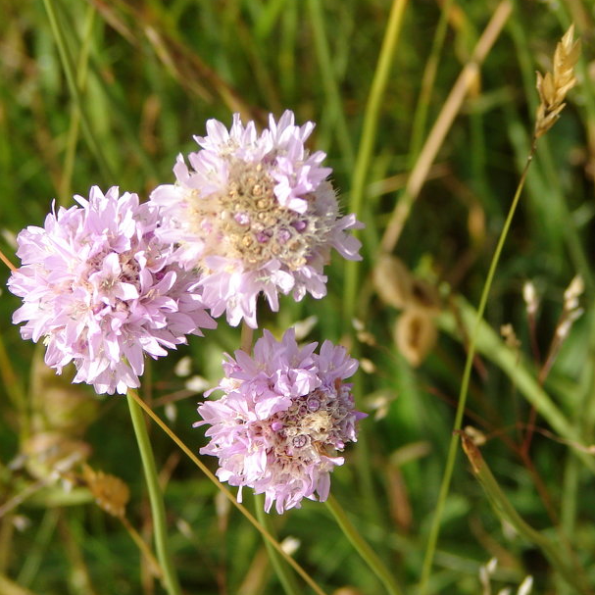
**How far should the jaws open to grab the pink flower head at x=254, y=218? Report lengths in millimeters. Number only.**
19

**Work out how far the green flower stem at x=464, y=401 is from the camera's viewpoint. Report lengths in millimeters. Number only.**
165

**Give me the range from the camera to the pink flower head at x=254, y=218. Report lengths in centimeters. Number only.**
13.0

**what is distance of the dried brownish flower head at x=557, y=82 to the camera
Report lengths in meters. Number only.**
0.141

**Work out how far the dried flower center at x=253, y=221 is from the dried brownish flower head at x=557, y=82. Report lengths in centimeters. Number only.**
3.7

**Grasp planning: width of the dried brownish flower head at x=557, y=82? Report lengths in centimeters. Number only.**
0.4

